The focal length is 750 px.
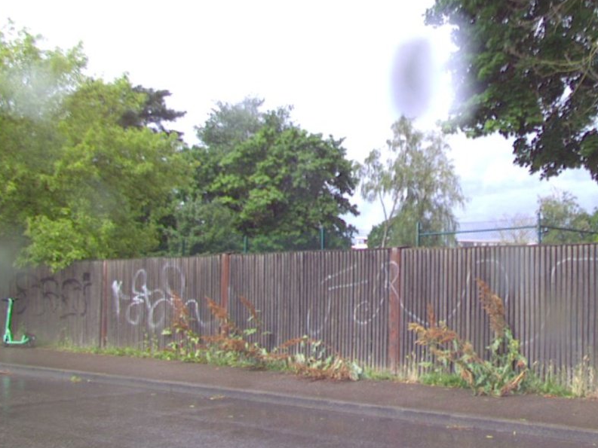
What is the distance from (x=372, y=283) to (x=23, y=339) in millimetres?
9766

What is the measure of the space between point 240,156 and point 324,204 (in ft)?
28.0

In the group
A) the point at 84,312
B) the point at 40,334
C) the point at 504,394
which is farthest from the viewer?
the point at 40,334

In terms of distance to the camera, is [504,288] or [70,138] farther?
[70,138]

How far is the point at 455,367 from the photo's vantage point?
1111cm

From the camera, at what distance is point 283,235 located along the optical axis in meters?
74.0

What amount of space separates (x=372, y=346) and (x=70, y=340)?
29.0ft

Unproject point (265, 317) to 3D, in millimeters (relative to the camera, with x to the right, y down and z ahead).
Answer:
(-610, 1676, 13850)

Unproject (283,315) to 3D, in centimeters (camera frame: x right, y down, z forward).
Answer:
(-27, 160, 1359)

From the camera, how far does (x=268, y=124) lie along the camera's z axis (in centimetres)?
7276

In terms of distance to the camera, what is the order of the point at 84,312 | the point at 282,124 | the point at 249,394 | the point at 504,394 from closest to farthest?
the point at 504,394
the point at 249,394
the point at 84,312
the point at 282,124

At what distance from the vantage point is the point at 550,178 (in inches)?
777

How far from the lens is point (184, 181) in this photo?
2385 centimetres

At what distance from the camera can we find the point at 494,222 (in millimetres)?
15981

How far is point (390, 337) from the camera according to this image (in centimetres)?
1202

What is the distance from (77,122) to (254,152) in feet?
165

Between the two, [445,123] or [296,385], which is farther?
[445,123]

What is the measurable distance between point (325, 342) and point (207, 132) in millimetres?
62724

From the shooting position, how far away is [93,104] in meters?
22.3

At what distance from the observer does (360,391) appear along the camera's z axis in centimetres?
1048

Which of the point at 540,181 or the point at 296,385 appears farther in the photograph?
the point at 540,181

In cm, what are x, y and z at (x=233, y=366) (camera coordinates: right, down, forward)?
(-118, 252, 1374)

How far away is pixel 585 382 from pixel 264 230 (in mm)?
57989
